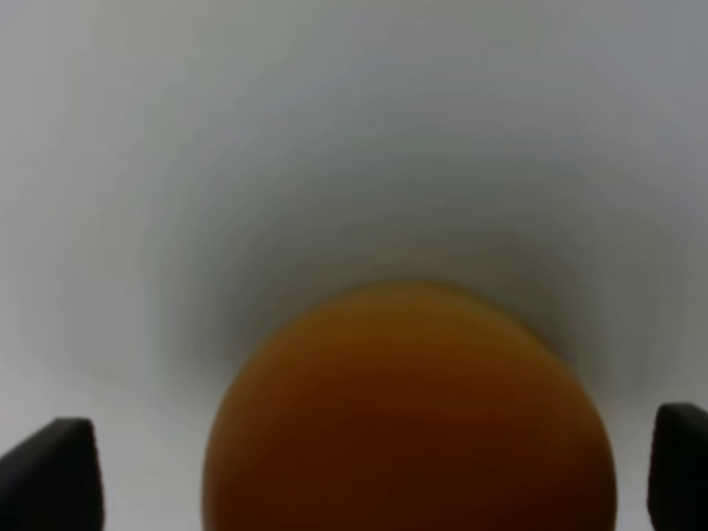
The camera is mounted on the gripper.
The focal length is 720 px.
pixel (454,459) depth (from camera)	11 cm.
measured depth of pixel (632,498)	16 cm.
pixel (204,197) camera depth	14 cm.
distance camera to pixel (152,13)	13 cm.
